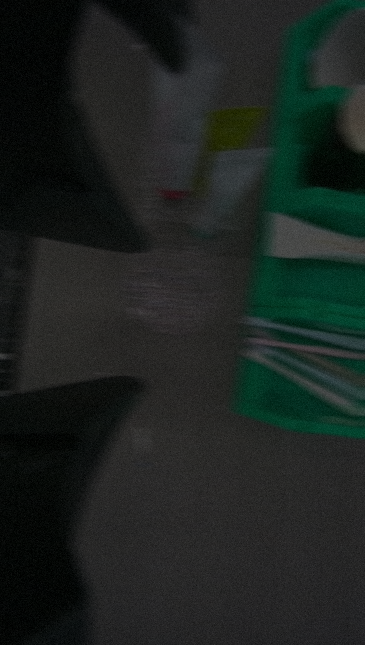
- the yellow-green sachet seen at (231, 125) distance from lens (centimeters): 28
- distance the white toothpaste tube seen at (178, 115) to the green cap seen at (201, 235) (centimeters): 18
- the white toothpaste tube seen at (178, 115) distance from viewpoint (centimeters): 21
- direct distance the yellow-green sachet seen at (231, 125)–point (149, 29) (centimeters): 13
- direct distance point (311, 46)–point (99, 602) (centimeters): 71
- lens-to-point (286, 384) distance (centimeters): 40
